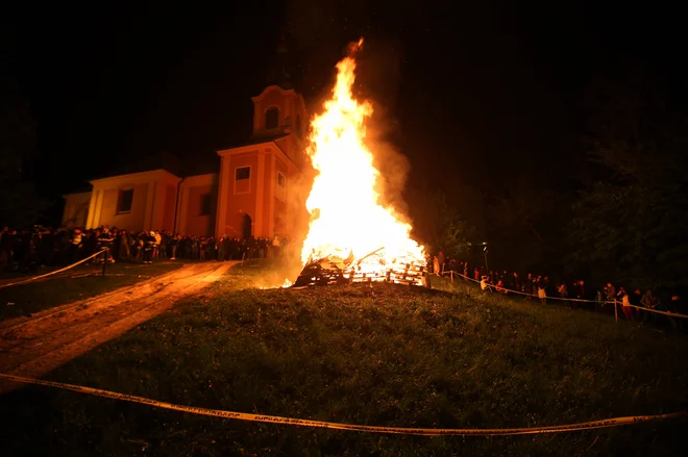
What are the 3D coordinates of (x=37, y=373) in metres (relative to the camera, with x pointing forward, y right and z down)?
(7.04, -5.78, 2.73)

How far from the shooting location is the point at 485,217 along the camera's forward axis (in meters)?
41.9

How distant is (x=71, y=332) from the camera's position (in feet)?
30.2

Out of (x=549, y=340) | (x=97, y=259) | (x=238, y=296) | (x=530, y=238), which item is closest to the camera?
(x=549, y=340)

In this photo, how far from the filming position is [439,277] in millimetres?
20281

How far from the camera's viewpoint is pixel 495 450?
19.5 feet

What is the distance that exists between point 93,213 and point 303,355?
39358 mm

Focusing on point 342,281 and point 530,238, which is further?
point 530,238

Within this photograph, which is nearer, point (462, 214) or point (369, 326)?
point (369, 326)

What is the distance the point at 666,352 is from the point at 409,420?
8.12 metres

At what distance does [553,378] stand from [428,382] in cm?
295

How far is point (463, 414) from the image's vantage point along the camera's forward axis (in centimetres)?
668

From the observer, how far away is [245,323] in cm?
988

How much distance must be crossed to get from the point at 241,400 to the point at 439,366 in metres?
4.16

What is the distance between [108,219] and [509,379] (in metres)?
40.1

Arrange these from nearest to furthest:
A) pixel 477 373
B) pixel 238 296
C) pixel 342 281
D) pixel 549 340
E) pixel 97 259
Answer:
pixel 477 373 → pixel 549 340 → pixel 238 296 → pixel 342 281 → pixel 97 259

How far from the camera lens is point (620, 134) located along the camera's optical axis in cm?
2469

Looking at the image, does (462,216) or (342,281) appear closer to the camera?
(342,281)

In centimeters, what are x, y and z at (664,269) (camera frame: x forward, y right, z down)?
(1825, 1564, 198)

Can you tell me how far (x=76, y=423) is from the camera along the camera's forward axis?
5.76 metres

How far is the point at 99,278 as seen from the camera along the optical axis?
590 inches

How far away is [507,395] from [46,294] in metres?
13.9

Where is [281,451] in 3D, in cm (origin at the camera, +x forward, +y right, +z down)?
(567, -94, 338)
